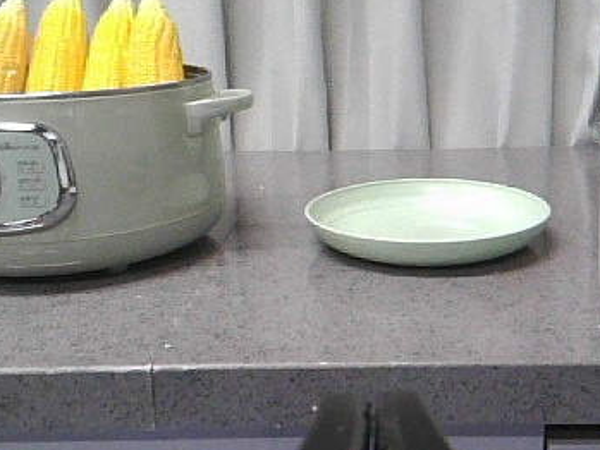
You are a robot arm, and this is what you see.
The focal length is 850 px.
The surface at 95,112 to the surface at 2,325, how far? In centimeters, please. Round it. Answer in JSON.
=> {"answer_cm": 15}
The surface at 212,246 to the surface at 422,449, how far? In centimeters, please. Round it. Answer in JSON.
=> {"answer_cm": 61}
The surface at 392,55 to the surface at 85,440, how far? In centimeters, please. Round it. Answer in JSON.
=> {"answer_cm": 69}
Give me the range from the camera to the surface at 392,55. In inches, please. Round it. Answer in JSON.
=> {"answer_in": 41}
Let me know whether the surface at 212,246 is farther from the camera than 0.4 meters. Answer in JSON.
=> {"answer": true}
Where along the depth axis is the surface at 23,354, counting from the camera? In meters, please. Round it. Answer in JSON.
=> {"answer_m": 0.51}
